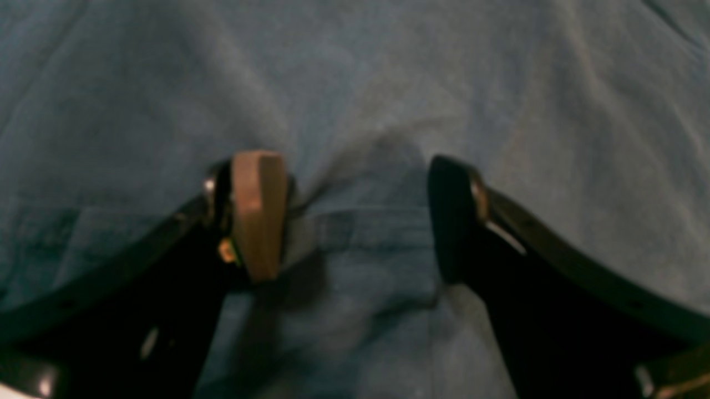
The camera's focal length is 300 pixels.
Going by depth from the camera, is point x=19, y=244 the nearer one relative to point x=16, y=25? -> Yes
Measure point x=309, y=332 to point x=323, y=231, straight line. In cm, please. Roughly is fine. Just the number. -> 3
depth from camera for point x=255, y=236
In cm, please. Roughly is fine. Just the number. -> 8
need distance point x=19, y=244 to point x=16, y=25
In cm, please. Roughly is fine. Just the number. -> 9
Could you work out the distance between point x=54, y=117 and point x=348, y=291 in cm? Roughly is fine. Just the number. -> 13
